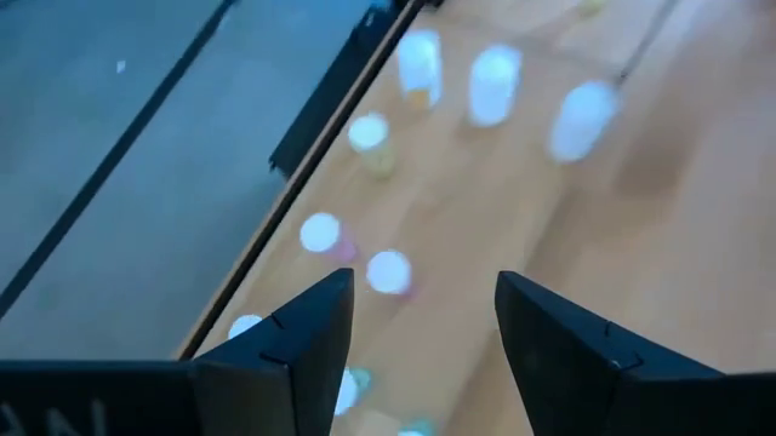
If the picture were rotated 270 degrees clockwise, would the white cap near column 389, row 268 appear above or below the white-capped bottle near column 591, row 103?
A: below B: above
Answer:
A
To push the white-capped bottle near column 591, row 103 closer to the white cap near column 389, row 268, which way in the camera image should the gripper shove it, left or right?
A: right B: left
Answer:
B
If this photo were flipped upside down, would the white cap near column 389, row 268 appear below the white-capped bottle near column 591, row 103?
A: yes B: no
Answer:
B
